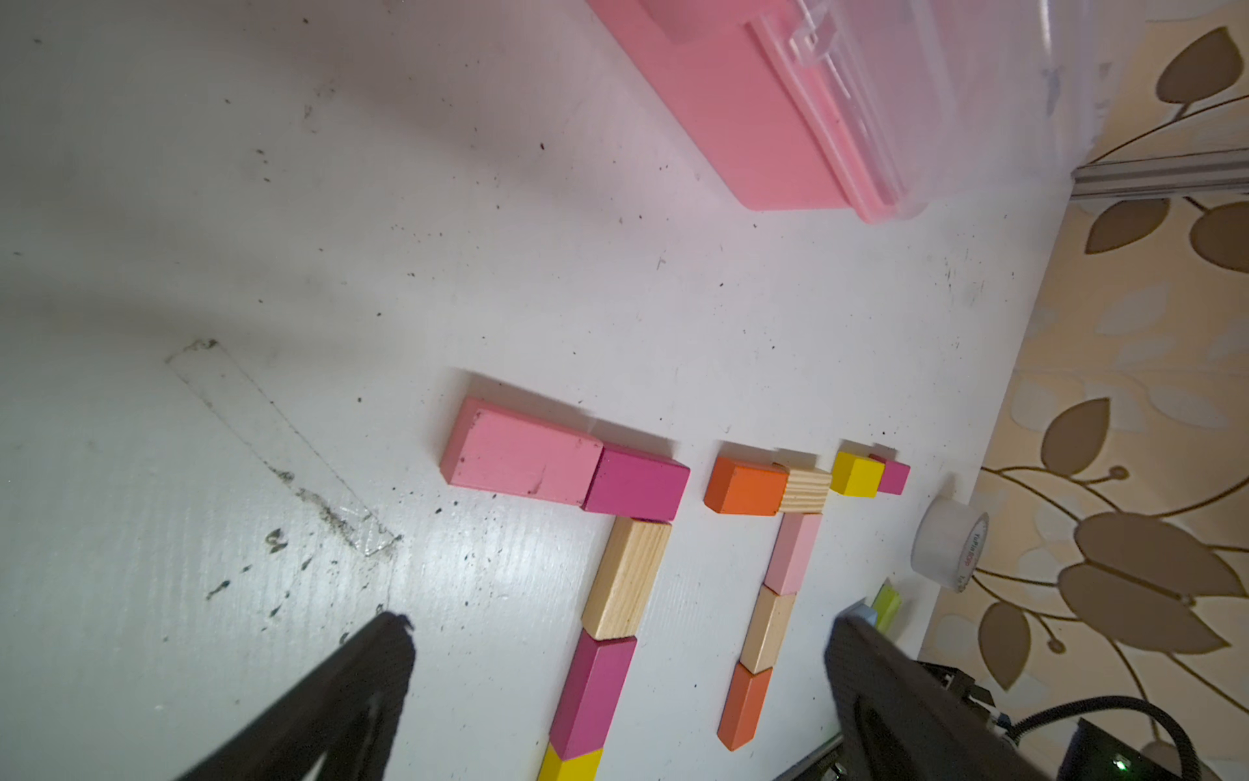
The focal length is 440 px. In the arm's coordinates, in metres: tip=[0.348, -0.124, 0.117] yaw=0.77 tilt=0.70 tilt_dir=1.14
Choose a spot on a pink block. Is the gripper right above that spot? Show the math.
Pink block: pixel (509, 453)
Going straight down, the gripper lands at: (479, 490)
Gap right in the picture ≈ 0.013 m
Gap up in the picture ≈ 0.011 m
Picture right, in the arm's axes = (cos(yaw), sin(yaw)) = (cos(0.77), sin(0.77)) = (0.718, 0.696)
Picture up, in the arm's axes = (-sin(yaw), cos(yaw)) = (-0.696, 0.718)
Move = gap right × picture right + gap up × picture up = 0.013 × (0.718, 0.696) + 0.011 × (-0.696, 0.718) = (0.002, 0.017) m
New position = tip + move = (0.348, -0.124) + (0.002, 0.017) = (0.350, -0.107) m
Length of the move = √(0.002² + 0.017²) = 0.017 m
Lined up (within 0.02 m)? 0.017 < 0.02, so yes
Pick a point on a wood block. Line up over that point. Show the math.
Wood block: pixel (631, 560)
Going straight down, the gripper lands at: (479, 490)
Gap right in the picture ≈ 0.074 m
Gap up in the picture ≈ -0.058 m
Picture right, in the arm's axes = (cos(yaw), sin(yaw)) = (cos(0.77), sin(0.77)) = (0.718, 0.696)
Picture up, in the arm's axes = (-sin(yaw), cos(yaw)) = (-0.696, 0.718)
Move = gap right × picture right + gap up × picture up = 0.074 × (0.718, 0.696) + (-0.058) × (-0.696, 0.718) = (0.093, 0.010) m
New position = tip + move = (0.348, -0.124) + (0.093, 0.010) = (0.441, -0.114) m
Length of the move = √(0.093² + 0.010²) = 0.094 m
Lined up already (within 0.02 m)? 0.094 ≥ 0.02, so no
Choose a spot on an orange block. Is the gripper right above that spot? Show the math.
Orange block: pixel (743, 486)
Going straight down, the gripper lands at: (479, 490)
Gap right in the picture ≈ 0.158 m
Gap up in the picture ≈ -0.043 m
Picture right, in the arm's axes = (cos(yaw), sin(yaw)) = (cos(0.77), sin(0.77)) = (0.718, 0.696)
Picture up, in the arm's axes = (-sin(yaw), cos(yaw)) = (-0.696, 0.718)
Move = gap right × picture right + gap up × picture up = 0.158 × (0.718, 0.696) + (-0.043) × (-0.696, 0.718) = (0.143, 0.079) m
New position = tip + move = (0.348, -0.124) + (0.143, 0.079) = (0.491, -0.045) m
Length of the move = √(0.143² + 0.079²) = 0.163 m
Lined up (within 0.02 m)? 0.163 ≥ 0.02, so no
